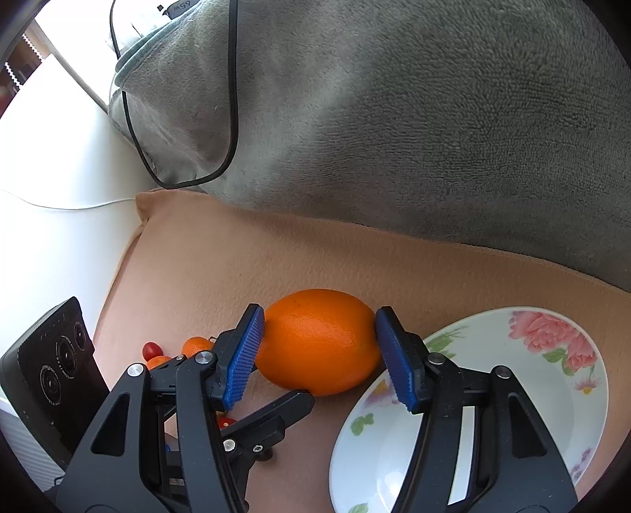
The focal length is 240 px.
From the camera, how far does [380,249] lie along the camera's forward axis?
6.44 inches

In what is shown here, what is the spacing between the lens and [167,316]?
0.760 feet

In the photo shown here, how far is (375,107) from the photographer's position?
6.7 cm

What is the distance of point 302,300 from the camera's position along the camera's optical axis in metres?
0.127

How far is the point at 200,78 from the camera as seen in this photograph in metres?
0.097

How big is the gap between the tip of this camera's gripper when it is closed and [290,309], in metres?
0.017

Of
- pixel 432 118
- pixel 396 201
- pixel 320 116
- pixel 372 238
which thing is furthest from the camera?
pixel 372 238

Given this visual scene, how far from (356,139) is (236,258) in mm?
175

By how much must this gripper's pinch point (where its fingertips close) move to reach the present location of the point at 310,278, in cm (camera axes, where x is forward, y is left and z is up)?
(5.4, 0.6, 1.4)

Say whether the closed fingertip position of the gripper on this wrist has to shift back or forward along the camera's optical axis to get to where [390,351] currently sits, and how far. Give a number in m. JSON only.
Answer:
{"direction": "back", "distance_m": 0.038}

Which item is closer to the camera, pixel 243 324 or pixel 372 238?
pixel 243 324

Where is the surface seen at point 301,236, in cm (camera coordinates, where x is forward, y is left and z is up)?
(20.0, 1.3, 1.1)

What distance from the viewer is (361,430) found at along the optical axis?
102 millimetres

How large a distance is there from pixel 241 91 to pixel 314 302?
0.115 m

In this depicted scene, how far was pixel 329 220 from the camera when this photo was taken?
18.9 cm

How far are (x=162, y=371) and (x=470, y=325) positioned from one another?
140mm

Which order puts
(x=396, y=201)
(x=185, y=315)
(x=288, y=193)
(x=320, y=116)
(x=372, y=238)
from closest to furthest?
(x=320, y=116) < (x=396, y=201) < (x=288, y=193) < (x=372, y=238) < (x=185, y=315)

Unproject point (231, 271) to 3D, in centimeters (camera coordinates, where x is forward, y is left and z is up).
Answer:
(22.0, 8.0, -2.1)

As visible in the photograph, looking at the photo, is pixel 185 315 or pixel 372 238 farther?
pixel 185 315

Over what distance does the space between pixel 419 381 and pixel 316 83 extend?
108mm

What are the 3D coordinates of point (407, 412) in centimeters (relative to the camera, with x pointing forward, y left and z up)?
(10.4, -4.9, -9.0)

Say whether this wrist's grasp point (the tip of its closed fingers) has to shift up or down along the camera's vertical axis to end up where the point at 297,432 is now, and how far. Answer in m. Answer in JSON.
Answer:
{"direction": "down", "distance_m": 0.091}

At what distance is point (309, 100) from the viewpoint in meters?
0.082

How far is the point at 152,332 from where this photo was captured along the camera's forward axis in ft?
0.760

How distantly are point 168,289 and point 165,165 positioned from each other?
0.606ft

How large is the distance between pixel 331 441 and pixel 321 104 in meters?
0.185

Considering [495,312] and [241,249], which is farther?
[241,249]
